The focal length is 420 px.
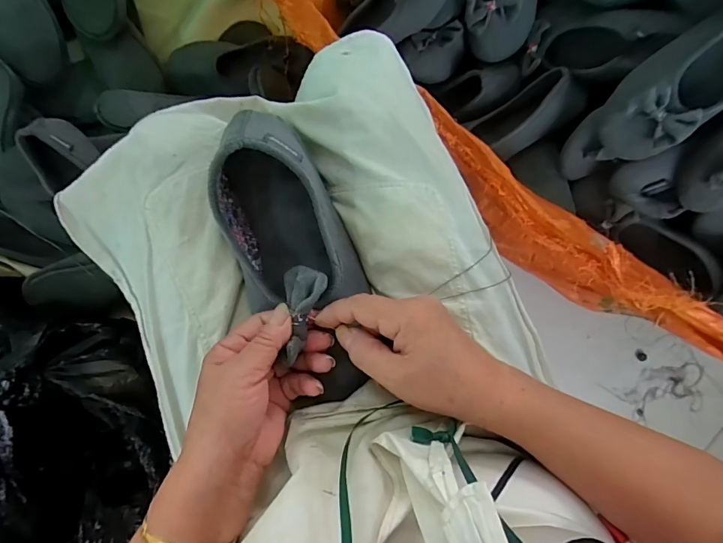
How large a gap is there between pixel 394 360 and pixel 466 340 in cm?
5.2

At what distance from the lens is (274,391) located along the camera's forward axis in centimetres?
32.7

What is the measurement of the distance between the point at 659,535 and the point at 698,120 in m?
0.43

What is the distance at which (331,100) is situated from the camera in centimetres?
33.9

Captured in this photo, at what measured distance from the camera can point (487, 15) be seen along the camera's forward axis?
576mm

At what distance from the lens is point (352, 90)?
1.104 ft

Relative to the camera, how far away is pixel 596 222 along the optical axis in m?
0.59

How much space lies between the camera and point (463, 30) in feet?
2.01

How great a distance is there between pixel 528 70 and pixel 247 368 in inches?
22.12

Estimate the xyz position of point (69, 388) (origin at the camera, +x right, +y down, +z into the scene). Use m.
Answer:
(-0.339, 0.135, 0.488)

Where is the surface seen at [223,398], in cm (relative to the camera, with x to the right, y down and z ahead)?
(-8.9, 8.2, 27.1)

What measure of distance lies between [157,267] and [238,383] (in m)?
0.14

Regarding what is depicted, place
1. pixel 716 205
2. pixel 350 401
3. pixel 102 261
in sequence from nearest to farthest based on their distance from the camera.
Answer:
pixel 350 401
pixel 102 261
pixel 716 205

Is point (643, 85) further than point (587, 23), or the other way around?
point (587, 23)

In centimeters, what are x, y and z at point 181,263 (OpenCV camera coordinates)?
(-14.6, -0.6, 34.3)

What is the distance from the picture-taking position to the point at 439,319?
0.29 metres

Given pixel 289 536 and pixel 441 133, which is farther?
pixel 441 133

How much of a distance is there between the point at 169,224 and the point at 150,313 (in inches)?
3.08

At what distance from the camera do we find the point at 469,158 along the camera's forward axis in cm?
51.8

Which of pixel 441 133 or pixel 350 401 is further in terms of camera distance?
pixel 441 133

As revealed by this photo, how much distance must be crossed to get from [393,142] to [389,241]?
0.08 meters

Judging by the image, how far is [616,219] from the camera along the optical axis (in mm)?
572

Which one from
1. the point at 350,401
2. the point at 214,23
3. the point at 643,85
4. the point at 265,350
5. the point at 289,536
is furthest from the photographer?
the point at 214,23
